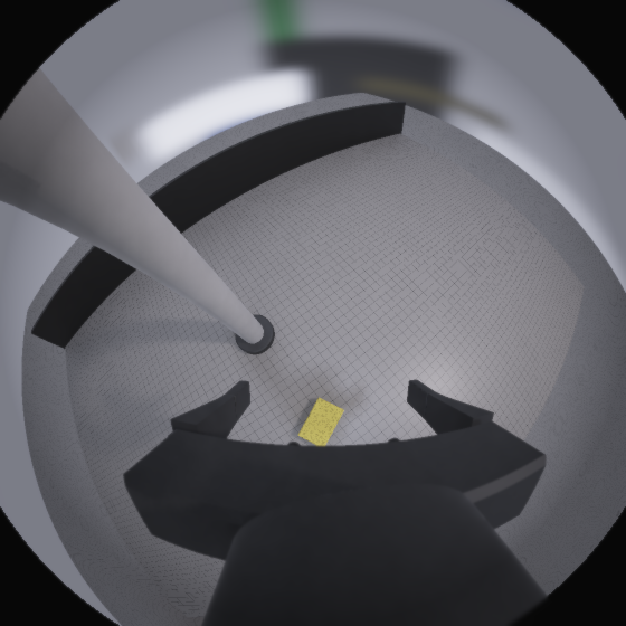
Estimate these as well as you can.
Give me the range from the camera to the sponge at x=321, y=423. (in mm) 396 mm.
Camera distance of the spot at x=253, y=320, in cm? 42.1 cm.
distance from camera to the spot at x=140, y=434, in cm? 42.5 cm.
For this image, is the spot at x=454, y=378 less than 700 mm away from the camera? Yes.
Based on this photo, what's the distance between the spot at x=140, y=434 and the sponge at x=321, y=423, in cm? 49.0 cm.
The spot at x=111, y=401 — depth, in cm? 46.3 cm.
